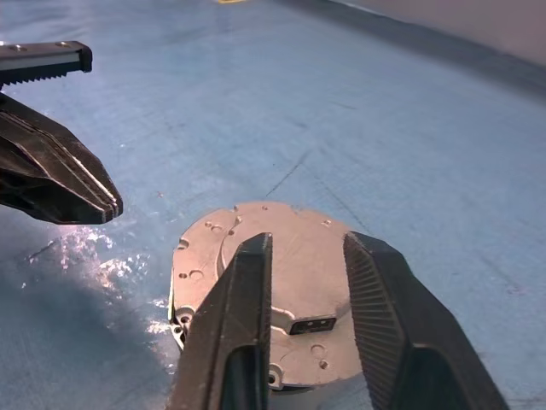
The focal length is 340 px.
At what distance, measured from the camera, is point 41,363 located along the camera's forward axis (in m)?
0.150

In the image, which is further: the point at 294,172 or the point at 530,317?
the point at 294,172

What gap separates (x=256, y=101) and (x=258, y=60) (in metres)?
0.115

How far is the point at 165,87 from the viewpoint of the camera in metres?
0.360

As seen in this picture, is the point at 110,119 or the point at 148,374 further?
the point at 110,119

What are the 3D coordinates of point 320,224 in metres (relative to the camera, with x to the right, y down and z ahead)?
(0.023, 0.009, 0.150)

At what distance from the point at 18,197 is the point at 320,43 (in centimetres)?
48.0

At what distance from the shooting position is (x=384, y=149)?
0.966 feet

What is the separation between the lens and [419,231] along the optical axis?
0.224 meters

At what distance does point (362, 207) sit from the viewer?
238 mm

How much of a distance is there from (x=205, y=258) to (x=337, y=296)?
6.1cm

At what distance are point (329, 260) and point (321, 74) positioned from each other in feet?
1.106

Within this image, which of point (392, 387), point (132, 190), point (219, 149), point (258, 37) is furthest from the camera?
point (258, 37)

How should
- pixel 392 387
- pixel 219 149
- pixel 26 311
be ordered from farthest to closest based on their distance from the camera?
pixel 219 149, pixel 26 311, pixel 392 387

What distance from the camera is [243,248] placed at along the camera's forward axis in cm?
8.6

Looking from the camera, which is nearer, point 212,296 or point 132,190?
point 212,296

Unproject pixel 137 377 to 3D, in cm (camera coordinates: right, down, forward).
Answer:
(-5.9, 7.7, 14.9)

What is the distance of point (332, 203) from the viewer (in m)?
0.240

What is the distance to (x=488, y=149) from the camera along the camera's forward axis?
0.311 m

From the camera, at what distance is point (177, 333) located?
128mm

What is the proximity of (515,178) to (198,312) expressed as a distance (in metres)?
0.309

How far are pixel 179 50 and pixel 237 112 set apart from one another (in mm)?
184

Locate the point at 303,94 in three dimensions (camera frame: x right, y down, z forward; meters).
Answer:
(0.037, -0.120, 0.367)
